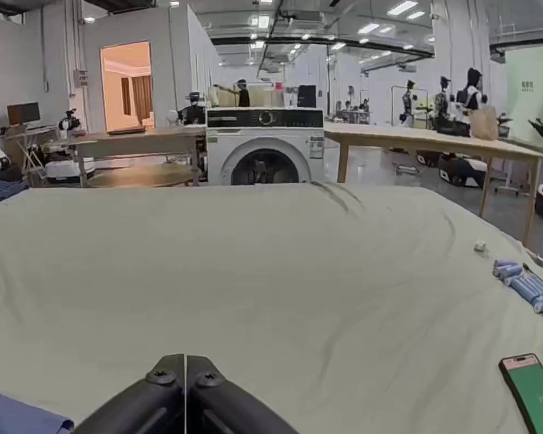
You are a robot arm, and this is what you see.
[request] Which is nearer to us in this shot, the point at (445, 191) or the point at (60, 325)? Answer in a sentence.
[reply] Comparing the point at (445, 191) and the point at (60, 325), the smaller distance from the camera belongs to the point at (60, 325).
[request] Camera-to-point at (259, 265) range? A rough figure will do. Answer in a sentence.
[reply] The range from the camera to the point at (259, 265) is 57 centimetres.
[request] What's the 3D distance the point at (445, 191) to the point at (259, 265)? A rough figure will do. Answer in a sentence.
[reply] From the point at (445, 191) to the point at (259, 265) it is 378 centimetres.
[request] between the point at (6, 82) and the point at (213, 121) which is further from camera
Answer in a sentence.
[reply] Of the point at (6, 82) and the point at (213, 121), the one sitting further away is the point at (6, 82).
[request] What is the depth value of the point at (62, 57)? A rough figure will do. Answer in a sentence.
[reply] Seen from the camera, the point at (62, 57) lies at a depth of 456 centimetres.
